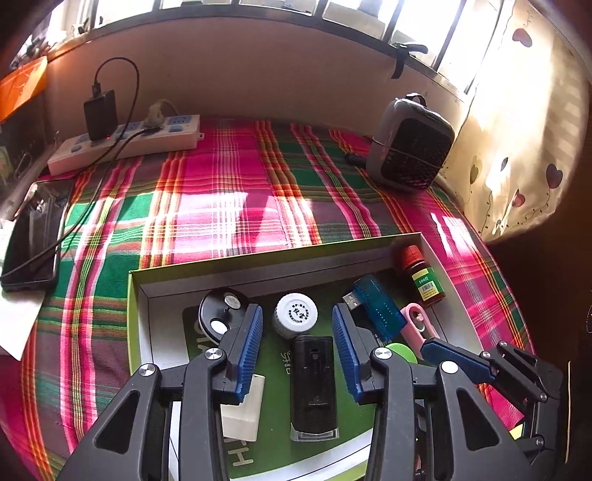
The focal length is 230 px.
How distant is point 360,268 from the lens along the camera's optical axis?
195mm

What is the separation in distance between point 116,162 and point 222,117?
0.206 meters

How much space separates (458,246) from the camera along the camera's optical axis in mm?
278

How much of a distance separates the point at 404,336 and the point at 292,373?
10.1 cm

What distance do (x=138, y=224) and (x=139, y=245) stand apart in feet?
0.085

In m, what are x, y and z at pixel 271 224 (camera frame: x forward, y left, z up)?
(0.210, 0.022, 0.025)

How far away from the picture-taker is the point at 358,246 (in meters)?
0.176

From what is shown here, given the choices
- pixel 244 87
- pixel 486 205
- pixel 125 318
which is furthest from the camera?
pixel 486 205

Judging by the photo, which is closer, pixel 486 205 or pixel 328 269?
pixel 328 269

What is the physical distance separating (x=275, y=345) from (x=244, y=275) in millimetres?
52

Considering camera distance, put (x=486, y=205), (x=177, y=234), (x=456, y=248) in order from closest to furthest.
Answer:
(x=177, y=234), (x=456, y=248), (x=486, y=205)

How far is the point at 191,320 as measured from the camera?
137mm

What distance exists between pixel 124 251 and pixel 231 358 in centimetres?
14.6

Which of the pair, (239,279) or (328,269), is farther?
(328,269)

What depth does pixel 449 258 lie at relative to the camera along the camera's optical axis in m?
0.253

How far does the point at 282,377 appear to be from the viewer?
131mm

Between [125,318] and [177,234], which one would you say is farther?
[177,234]

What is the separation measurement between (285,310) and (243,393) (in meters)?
0.073

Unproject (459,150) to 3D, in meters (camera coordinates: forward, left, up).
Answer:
(0.417, -0.407, 0.251)

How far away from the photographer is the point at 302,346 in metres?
0.128

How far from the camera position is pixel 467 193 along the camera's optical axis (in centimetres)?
44.1

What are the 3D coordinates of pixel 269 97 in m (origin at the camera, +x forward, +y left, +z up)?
(0.340, 0.047, 0.276)

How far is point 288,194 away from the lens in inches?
9.61
